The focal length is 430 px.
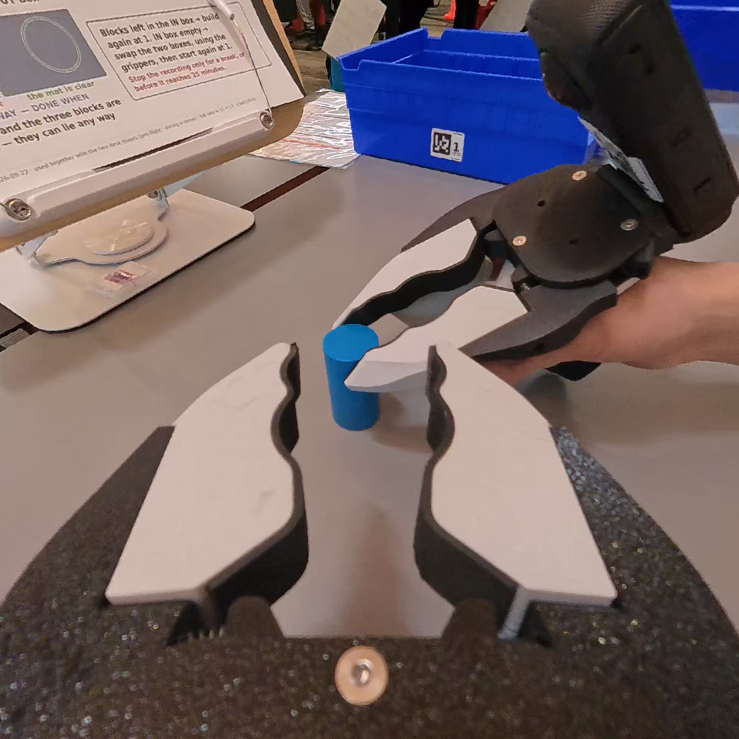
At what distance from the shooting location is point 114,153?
278mm

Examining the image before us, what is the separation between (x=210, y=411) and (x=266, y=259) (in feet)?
1.07

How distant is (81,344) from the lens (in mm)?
318

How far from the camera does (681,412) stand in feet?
0.86

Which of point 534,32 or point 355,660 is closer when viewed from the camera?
point 355,660

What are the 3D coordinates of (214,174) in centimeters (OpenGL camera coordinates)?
(-19.4, 24.0, -53.4)

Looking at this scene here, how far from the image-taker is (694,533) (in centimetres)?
20.9

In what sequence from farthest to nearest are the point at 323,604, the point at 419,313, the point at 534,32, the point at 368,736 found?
the point at 419,313, the point at 323,604, the point at 534,32, the point at 368,736

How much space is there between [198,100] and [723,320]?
35.5cm

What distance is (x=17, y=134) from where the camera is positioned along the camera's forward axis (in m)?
0.25

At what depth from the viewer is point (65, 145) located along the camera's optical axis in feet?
0.86

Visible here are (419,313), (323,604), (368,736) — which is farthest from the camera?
(419,313)

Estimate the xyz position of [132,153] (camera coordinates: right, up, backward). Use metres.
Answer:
(-0.157, 0.142, -0.284)

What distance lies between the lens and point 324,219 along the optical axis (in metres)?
0.45

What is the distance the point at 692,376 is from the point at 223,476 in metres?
0.31

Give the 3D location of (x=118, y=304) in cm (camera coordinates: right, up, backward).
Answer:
(-20.7, 5.3, -35.0)

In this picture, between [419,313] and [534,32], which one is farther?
[419,313]

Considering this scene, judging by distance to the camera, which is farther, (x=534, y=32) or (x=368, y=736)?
(x=534, y=32)

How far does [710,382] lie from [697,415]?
0.03 metres

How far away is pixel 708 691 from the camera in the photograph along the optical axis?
5.0 centimetres

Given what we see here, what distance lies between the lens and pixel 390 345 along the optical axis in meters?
0.20

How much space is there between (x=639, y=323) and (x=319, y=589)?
0.631 feet
